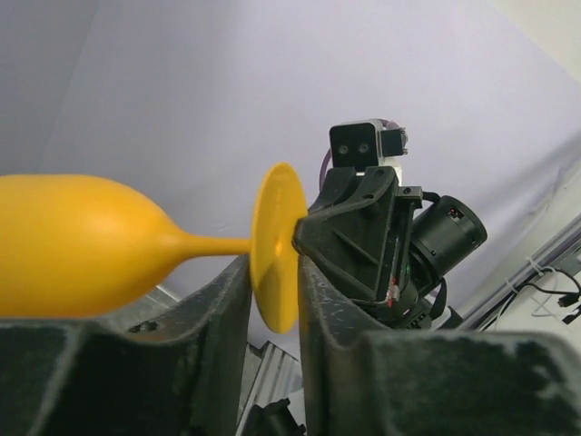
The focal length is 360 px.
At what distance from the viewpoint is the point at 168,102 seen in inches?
29.54

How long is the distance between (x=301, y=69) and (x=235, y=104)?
152 mm

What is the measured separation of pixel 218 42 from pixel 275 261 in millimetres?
670

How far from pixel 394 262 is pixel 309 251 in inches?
3.20

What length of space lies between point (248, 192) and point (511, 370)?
30.31 inches

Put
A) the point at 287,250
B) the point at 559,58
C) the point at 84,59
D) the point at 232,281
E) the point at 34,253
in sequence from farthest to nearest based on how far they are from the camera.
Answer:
the point at 84,59 → the point at 559,58 → the point at 287,250 → the point at 34,253 → the point at 232,281

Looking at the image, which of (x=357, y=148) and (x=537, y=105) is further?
(x=537, y=105)

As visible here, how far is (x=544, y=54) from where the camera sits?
0.655 meters

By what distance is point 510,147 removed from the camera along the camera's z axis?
0.712 meters

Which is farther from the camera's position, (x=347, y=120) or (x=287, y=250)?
(x=347, y=120)

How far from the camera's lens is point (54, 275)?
13.6 cm

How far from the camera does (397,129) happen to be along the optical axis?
0.291 metres

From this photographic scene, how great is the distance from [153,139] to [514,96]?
29.31 inches

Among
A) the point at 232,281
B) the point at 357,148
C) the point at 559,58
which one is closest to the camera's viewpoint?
the point at 232,281

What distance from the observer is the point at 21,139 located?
76.3 centimetres

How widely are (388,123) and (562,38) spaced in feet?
1.976

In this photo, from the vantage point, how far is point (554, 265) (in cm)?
66.4

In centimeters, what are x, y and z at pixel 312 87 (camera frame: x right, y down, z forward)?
(4.6, -26.4, 70.7)

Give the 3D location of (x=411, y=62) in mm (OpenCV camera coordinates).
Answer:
(234, -303, 676)

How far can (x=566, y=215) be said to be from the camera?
2.455ft

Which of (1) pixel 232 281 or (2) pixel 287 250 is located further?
(2) pixel 287 250

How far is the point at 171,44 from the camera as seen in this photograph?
711mm

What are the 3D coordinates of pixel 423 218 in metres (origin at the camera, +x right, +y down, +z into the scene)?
(0.121, -0.002, 0.319)
